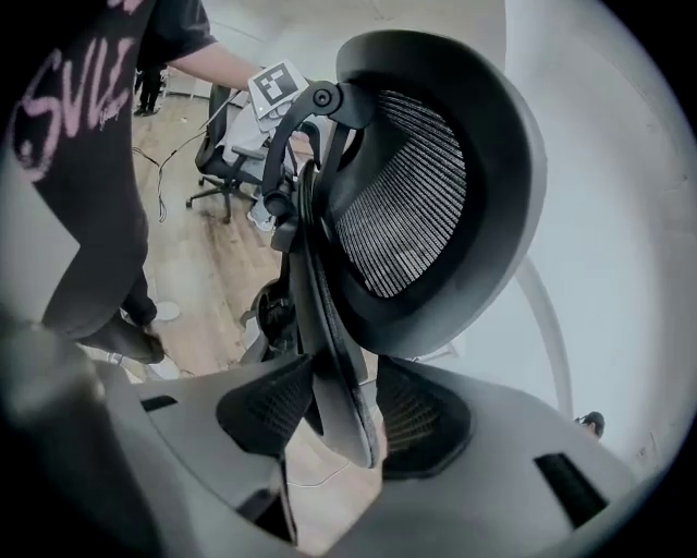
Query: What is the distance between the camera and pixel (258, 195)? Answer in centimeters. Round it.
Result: about 121 centimeters
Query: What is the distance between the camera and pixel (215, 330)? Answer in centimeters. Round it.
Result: about 77 centimeters
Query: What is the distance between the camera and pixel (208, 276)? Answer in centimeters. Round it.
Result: about 89 centimeters
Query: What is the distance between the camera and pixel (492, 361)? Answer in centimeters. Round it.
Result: about 122 centimeters
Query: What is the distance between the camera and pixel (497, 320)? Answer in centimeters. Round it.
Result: about 116 centimeters
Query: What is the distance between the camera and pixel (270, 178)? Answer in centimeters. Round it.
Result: about 13 centimeters
